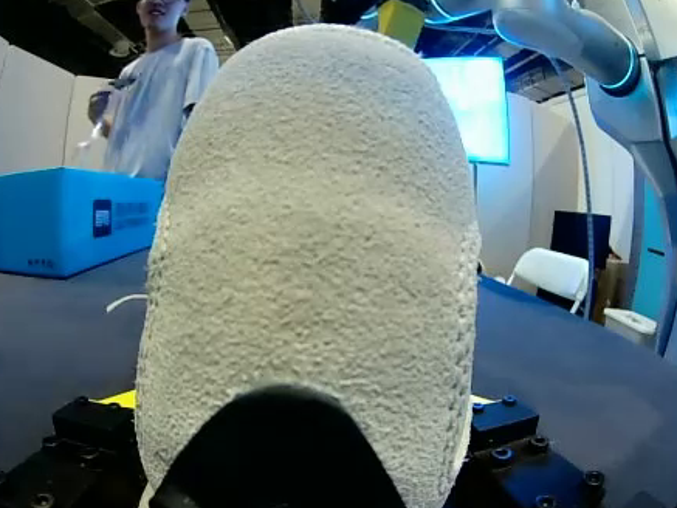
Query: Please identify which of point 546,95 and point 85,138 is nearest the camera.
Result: Point 85,138
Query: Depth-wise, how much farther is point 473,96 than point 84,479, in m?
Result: About 1.56m
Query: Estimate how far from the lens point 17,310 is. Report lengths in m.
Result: About 0.18m
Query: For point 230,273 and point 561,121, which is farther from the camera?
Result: Point 561,121
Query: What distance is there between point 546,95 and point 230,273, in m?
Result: About 4.82m
